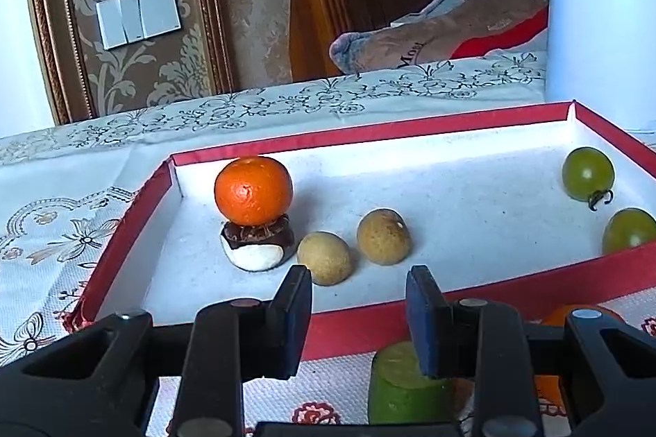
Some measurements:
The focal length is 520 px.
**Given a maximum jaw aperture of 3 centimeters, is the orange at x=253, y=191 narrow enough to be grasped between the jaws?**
nope

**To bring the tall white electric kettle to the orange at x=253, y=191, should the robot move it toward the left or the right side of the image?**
left

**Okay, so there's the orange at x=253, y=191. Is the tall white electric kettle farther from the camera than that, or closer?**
farther

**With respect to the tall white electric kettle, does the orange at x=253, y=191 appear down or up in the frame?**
down

